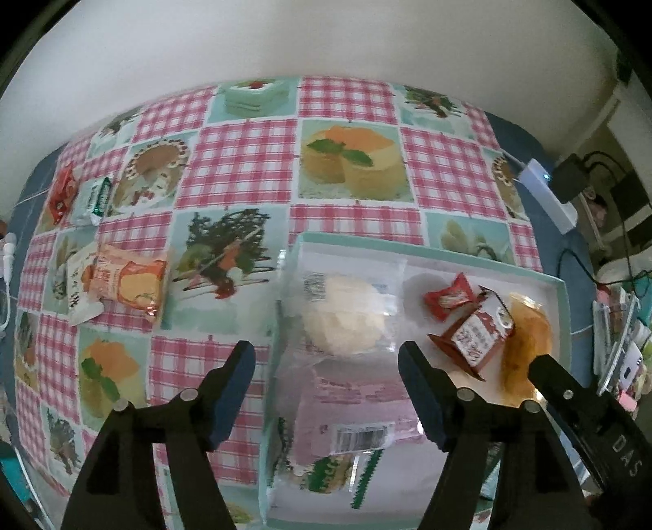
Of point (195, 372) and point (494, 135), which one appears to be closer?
point (195, 372)

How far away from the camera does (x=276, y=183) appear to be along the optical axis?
0.223 m

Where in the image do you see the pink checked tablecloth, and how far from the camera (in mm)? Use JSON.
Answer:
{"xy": [245, 163], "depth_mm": 229}

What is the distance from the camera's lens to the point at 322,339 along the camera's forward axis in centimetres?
14.3

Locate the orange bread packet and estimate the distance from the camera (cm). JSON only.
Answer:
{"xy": [131, 281], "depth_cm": 15.7}

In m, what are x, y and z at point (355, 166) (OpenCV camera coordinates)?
(0.031, -0.114, 0.233)

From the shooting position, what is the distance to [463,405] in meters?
0.066

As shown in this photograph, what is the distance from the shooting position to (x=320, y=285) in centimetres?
14.6

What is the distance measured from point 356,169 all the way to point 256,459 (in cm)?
27.5

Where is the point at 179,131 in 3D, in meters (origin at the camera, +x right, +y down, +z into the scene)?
(-0.185, -0.189, 0.238)

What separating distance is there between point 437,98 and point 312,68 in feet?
0.617

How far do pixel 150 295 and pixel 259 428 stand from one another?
0.134 metres

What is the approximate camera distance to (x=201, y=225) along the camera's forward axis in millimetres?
208

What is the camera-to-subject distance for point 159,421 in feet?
0.194

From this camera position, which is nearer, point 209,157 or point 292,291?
point 292,291

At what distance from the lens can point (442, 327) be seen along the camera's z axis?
18.6 centimetres

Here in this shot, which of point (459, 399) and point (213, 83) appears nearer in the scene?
point (459, 399)

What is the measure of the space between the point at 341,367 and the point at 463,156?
0.283 m

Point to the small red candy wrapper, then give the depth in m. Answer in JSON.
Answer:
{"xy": [448, 296], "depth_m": 0.182}

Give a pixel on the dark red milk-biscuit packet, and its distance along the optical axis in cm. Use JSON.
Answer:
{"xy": [477, 334], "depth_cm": 16.3}

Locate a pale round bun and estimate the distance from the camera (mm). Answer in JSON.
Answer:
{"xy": [346, 314], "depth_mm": 145}

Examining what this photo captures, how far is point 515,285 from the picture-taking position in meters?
0.198
